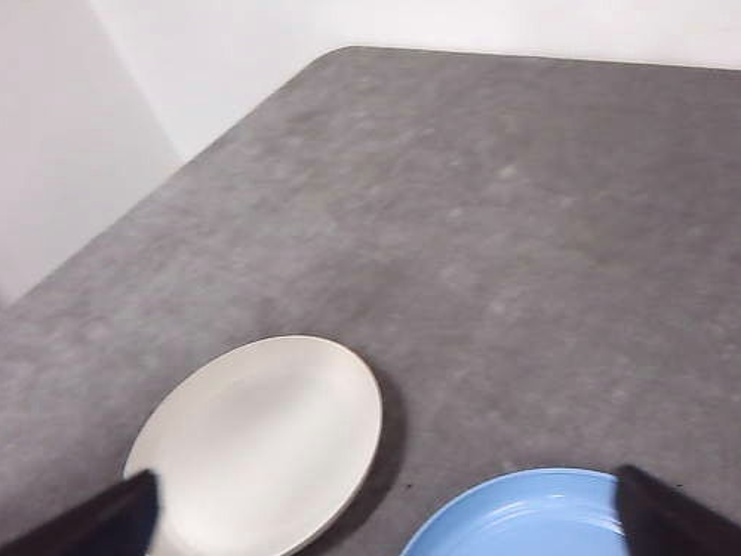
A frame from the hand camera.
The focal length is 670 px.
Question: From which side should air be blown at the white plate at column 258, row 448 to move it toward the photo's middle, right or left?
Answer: left

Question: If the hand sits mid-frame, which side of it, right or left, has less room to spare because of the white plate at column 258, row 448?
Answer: left

